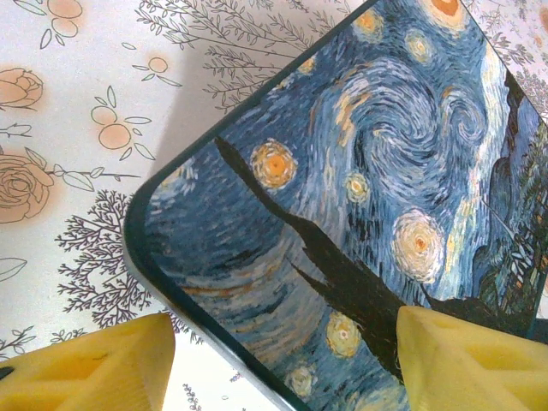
Relative to the camera, pixel (x=282, y=175) sits at a depth of 8.9 cm.
Looking through the camera, pixel (x=262, y=223) is about 8.4 cm away.
In camera coordinates, pixel (x=228, y=163) has a depth of 8.3 cm.
Pixel (x=352, y=227) is at a depth of 9.6 cm.
Measured in 3D, the distance from pixel (x=262, y=223) to pixel (x=229, y=198) is 1.0 cm.
The front-to-back separation from pixel (x=408, y=198) back to pixel (x=512, y=161) is 3.2 cm.
The estimated distance from pixel (x=512, y=161) to pixel (x=282, y=175) is 11.2 cm.
Pixel (x=229, y=198) has a depth from the camera of 8.1 cm.
